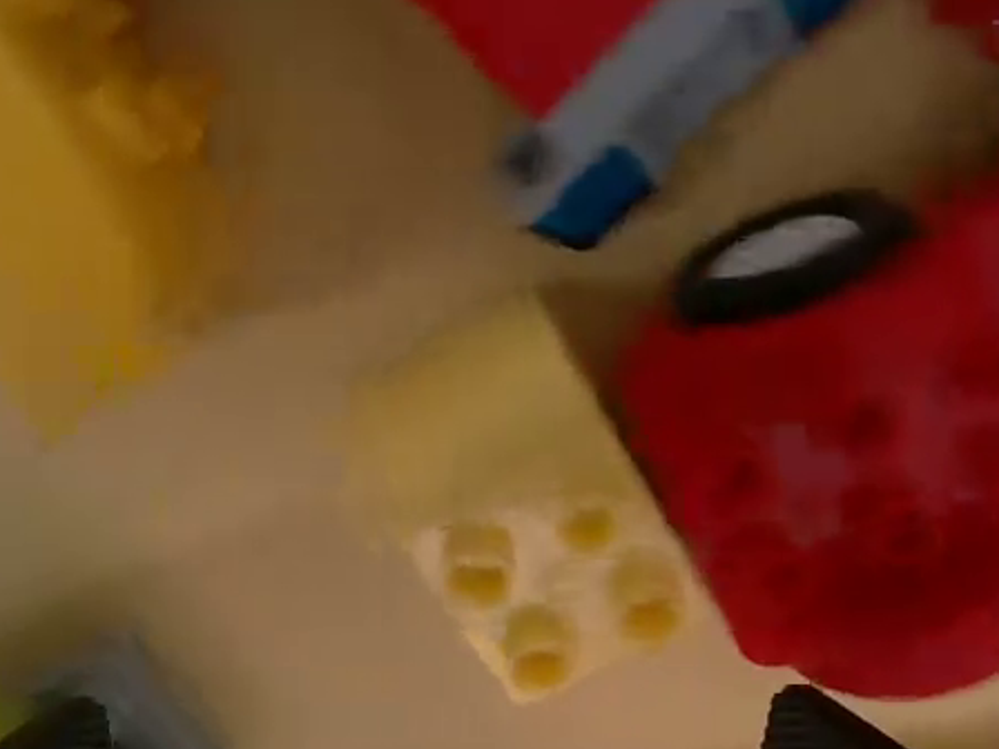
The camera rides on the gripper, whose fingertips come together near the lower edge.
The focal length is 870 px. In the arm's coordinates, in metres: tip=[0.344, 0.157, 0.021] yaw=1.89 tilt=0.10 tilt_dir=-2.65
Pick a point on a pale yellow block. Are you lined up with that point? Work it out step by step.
Pale yellow block: at (540, 529)
Going straight down, the gripper lands at: (443, 605)
Error right in the image ~ 0.013 m
Error up in the image ~ 0.011 m
Image right, in the arm's axes = (cos(yaw), sin(yaw)) = (cos(1.89), sin(1.89)) = (-0.314, 0.949)
Image up, in the arm's axes = (-sin(yaw), cos(yaw)) = (-0.949, -0.314)
Move = error right * image right + error up * image up = 0.013 * (-0.314, 0.949) + 0.011 * (-0.949, -0.314) = (-0.015, 0.009) m
Target = tip + move = (0.344, 0.157) + (-0.015, 0.009) = (0.329, 0.166) m
Distance to move = sqrt((-0.015)**2 + 0.009**2) = 0.017 m
Lined up (within 0.02 m)? 0.017 < 0.02, so yes
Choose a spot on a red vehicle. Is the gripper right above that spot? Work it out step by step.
Red vehicle: at (886, 442)
Going straight down, the gripper lands at: (443, 605)
Error right in the image ~ 0.052 m
Error up in the image ~ 0.028 m
Image right, in the arm's axes = (cos(yaw), sin(yaw)) = (cos(1.89), sin(1.89)) = (-0.314, 0.949)
Image up, in the arm's axes = (-sin(yaw), cos(yaw)) = (-0.949, -0.314)
Move = error right * image right + error up * image up = 0.052 * (-0.314, 0.949) + 0.028 * (-0.949, -0.314) = (-0.043, 0.041) m
Target = tip + move = (0.344, 0.157) + (-0.043, 0.041) = (0.301, 0.198) m
Distance to move = sqrt((-0.043)**2 + 0.041**2) = 0.059 m
Lined up (within 0.02 m)? 0.059 >= 0.02, so no
